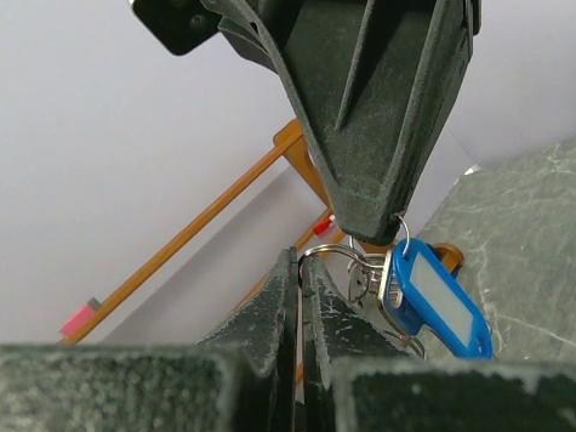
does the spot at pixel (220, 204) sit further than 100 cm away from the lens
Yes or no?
No.
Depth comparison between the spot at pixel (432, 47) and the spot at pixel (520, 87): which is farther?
The spot at pixel (520, 87).
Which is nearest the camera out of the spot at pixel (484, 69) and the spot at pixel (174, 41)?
The spot at pixel (174, 41).
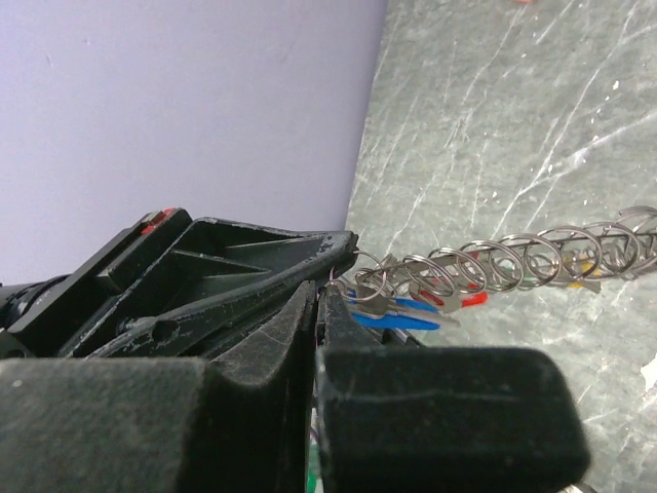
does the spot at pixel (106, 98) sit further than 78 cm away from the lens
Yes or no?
No.
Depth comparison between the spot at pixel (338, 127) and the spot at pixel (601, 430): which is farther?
The spot at pixel (338, 127).
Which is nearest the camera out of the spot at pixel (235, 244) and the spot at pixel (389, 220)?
The spot at pixel (235, 244).
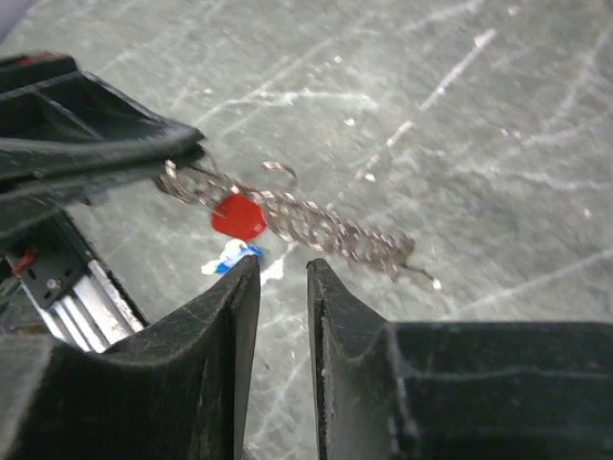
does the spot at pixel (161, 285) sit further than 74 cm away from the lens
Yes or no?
No.
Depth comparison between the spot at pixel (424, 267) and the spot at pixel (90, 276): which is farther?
The spot at pixel (90, 276).
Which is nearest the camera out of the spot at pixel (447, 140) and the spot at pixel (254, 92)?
The spot at pixel (447, 140).
